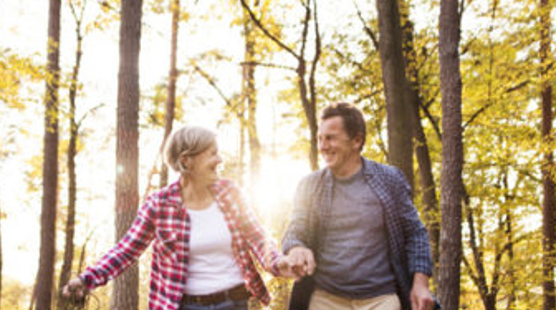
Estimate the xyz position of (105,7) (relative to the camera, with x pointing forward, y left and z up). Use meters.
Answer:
(11.42, 3.73, 3.16)

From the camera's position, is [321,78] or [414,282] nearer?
[414,282]

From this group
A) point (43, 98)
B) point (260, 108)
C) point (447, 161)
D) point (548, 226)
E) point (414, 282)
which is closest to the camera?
point (414, 282)

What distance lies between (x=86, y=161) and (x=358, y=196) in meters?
17.5

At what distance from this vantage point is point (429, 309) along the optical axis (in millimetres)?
3303

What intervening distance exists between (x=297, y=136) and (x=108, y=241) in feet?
34.7

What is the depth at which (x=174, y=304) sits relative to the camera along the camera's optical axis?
10.8 feet

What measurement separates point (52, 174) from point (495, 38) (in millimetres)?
11175

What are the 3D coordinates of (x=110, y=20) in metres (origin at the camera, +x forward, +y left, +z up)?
(12.60, 3.99, 3.17)

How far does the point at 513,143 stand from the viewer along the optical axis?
1458cm

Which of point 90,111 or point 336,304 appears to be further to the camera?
point 90,111

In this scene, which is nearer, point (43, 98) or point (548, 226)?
point (43, 98)

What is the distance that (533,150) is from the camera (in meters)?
14.1

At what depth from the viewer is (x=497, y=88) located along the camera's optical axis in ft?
44.9

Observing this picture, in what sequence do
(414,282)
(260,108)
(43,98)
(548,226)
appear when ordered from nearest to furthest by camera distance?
1. (414,282)
2. (43,98)
3. (548,226)
4. (260,108)

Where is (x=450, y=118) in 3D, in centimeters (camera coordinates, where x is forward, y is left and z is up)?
(809, -236, 49)

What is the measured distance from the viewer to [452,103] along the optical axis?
805 centimetres

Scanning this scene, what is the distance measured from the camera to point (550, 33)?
12184mm

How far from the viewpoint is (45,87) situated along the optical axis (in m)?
10.0

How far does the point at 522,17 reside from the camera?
13.3 meters

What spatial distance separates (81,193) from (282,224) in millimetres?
8479

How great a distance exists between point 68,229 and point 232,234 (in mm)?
14422

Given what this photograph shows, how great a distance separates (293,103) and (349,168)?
44.1 ft
